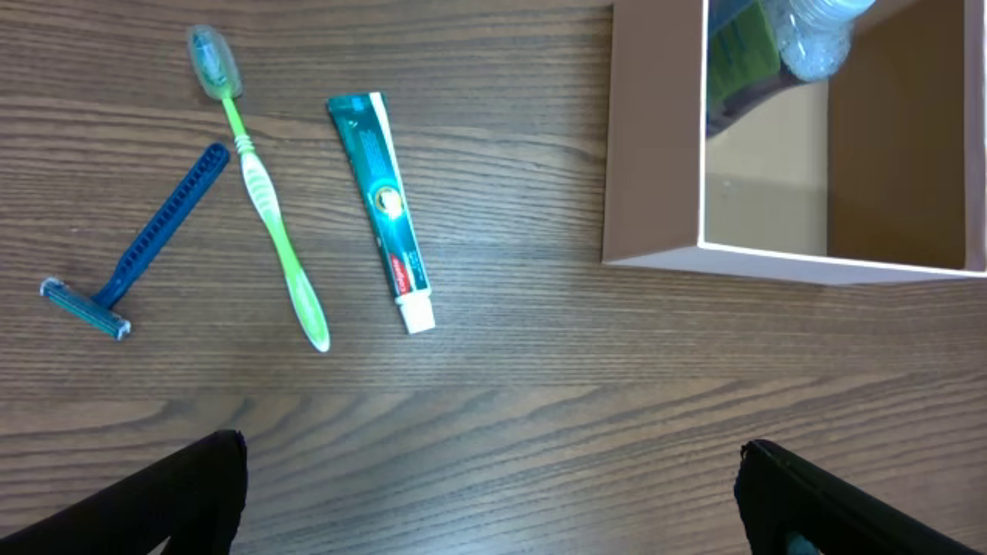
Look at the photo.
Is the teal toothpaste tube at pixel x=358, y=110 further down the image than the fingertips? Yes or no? no
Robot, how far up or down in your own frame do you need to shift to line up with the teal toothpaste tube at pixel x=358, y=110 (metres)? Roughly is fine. 0.03 metres up
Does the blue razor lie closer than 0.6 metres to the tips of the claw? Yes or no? yes
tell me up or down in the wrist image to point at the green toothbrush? up
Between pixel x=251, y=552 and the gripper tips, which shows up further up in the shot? the gripper tips
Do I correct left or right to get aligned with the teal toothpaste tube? left
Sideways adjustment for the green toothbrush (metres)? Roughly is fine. 0.15 metres left
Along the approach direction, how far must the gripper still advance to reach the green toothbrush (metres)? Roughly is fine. 0.22 metres
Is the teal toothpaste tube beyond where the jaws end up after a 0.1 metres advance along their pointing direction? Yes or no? yes
